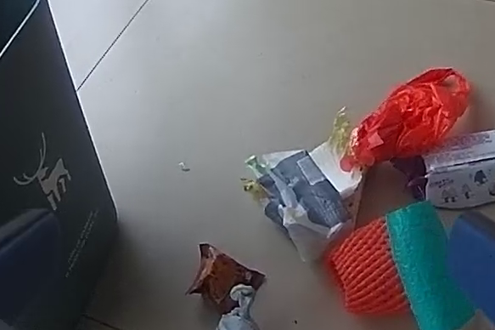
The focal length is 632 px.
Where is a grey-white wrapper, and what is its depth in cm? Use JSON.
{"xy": [311, 190], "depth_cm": 58.5}
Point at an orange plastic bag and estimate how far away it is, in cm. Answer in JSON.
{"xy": [412, 118], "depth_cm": 63.5}
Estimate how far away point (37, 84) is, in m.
0.430
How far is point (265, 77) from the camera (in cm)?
77.1
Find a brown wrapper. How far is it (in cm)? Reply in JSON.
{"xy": [221, 275], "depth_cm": 55.2}
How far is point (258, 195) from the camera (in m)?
0.640
